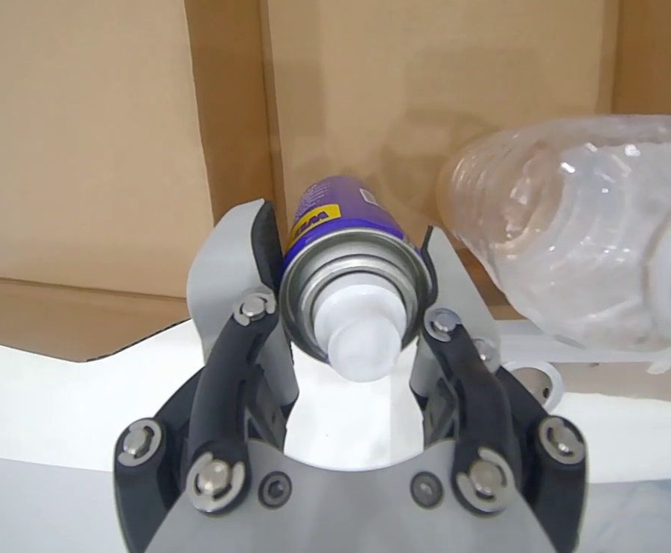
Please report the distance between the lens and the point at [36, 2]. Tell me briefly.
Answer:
It's 16.2 cm away.
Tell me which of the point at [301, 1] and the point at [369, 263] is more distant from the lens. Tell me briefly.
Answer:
The point at [301, 1] is deeper.
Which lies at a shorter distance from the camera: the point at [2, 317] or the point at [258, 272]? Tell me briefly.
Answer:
The point at [258, 272] is nearer.
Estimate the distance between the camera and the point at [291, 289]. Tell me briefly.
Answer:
About 10.9 cm from the camera.
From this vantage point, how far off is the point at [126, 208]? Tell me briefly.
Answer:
Estimated at 18.1 cm.
